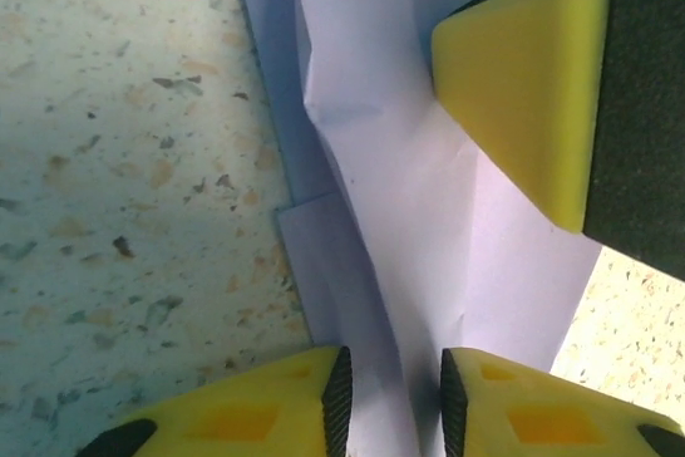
In the wrist camera, up or down from the end effector centerline, how far is the paper at column 473, row 270? Report lengths in mm.
7 millimeters up
Would the paper at column 473, row 270 remain out ahead of the end effector after it moves 40 millimeters forward?
A: Yes B: No
B
The paper at column 473, row 270: left or right of the hand?
A: right B: left
A
